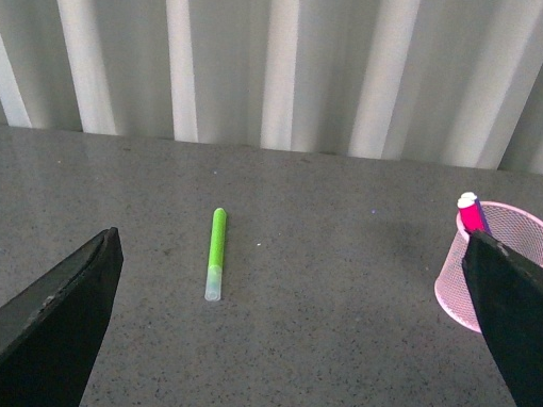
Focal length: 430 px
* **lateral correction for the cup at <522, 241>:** right
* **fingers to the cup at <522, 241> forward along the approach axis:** 23.9 cm
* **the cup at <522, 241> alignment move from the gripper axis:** right: 25.8 cm, down: 20.8 cm
